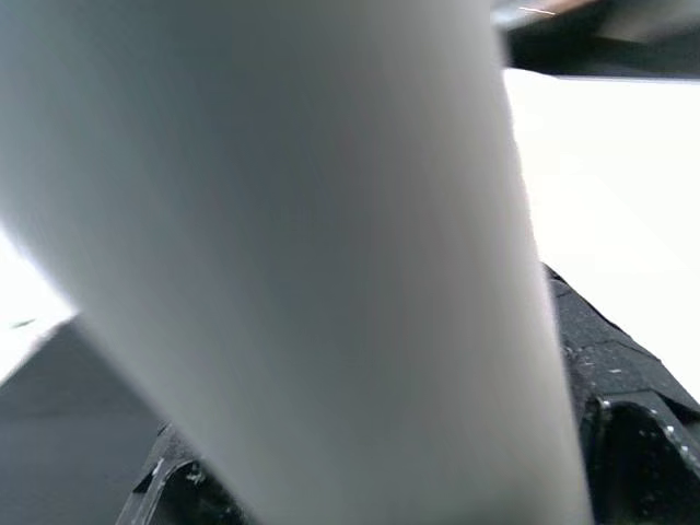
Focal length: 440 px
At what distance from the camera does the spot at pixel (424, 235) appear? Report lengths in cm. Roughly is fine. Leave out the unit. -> 5
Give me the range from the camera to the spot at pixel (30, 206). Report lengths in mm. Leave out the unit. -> 41
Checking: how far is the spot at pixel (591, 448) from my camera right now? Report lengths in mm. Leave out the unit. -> 60
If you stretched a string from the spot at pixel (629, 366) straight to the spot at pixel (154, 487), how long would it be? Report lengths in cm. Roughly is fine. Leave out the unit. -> 7
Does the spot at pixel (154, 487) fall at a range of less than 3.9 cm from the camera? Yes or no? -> no
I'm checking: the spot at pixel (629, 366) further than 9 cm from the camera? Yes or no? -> no
